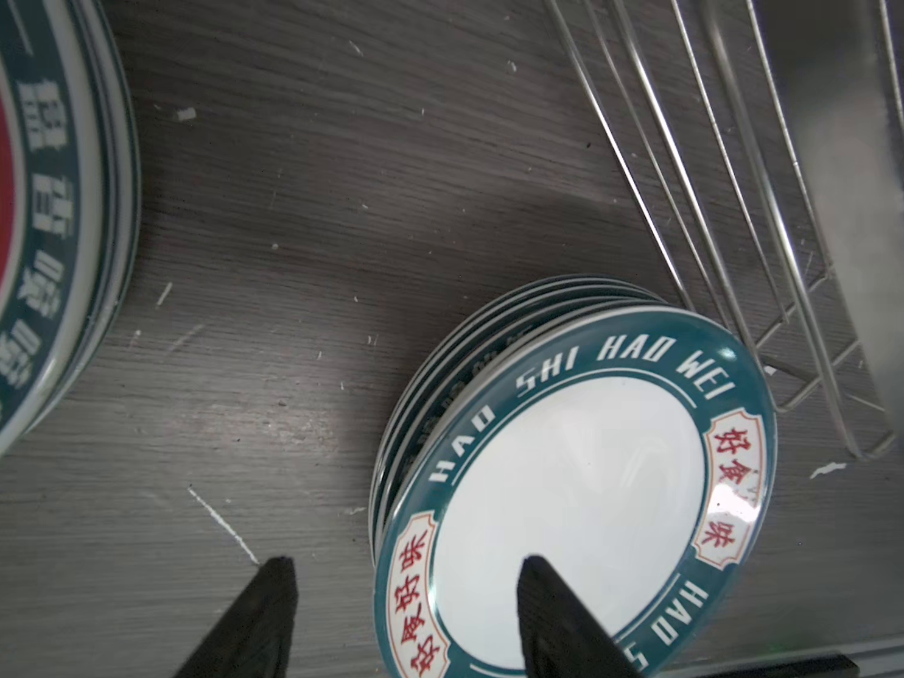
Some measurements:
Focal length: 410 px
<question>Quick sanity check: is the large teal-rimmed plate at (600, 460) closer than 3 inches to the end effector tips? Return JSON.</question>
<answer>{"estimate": false}</answer>
